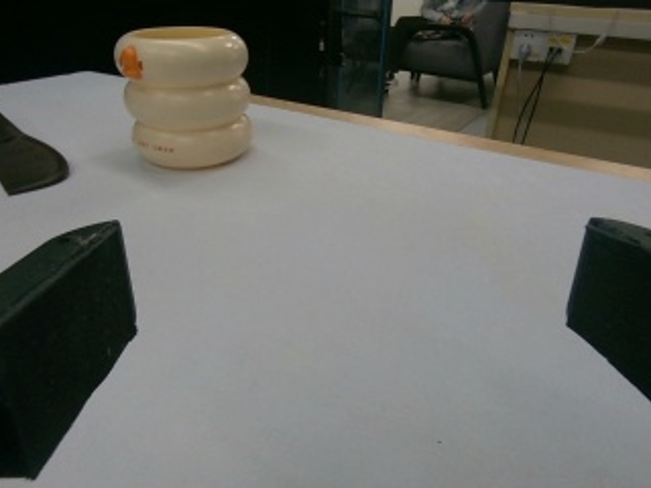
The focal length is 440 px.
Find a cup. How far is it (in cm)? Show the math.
Location: (184, 64)
Edges: (125, 100), (249, 93)
Size in pixels = √((249 − 125)² + (100 − 93)²) = 124 px
Real size ≈ 9.7 cm
Distance = focal length × real size ÷ size in pixels = 440 × 9.7 ÷ 124 = 34.4 cm
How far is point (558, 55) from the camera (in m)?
1.31
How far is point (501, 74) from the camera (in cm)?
142.5
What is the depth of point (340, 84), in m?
1.71
